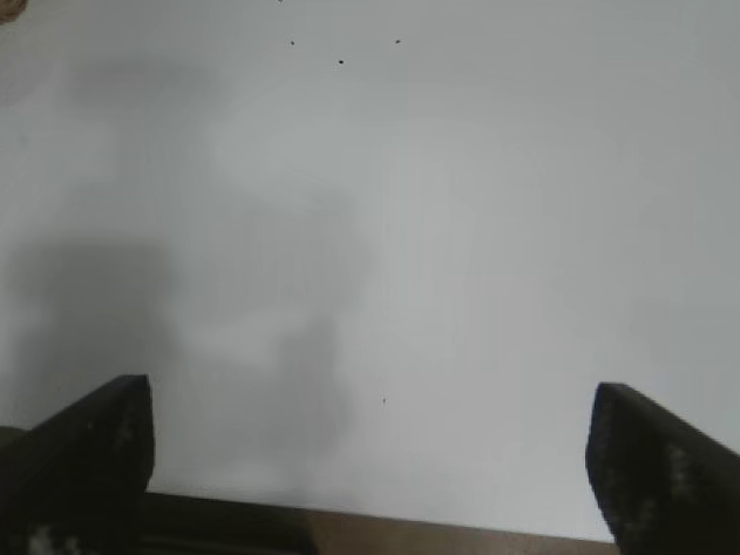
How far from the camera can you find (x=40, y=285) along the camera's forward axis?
32.0 cm

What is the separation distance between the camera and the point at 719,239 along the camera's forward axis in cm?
33.4

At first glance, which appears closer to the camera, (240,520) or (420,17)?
(240,520)

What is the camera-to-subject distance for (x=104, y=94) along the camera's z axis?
0.355 metres

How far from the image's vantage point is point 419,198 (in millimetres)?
339

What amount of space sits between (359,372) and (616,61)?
0.244 m

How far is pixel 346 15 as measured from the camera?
0.373 m

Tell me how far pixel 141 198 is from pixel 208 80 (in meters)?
0.083

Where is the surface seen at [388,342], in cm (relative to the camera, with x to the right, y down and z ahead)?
(1.0, 3.4, 31.4)

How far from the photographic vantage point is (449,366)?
311 millimetres

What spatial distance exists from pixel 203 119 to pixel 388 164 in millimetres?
112

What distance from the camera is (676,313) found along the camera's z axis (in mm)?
321

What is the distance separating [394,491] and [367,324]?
83 millimetres

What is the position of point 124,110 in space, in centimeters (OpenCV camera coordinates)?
(-14.3, -9.7, 35.2)

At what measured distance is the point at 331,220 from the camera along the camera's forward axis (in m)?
0.335

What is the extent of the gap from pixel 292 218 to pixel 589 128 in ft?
0.594

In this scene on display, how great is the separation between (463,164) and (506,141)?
1.16 inches

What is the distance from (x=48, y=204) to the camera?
334 mm

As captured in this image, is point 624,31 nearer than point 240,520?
No

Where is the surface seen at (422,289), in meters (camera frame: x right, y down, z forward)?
(0.028, 0.006, 0.323)
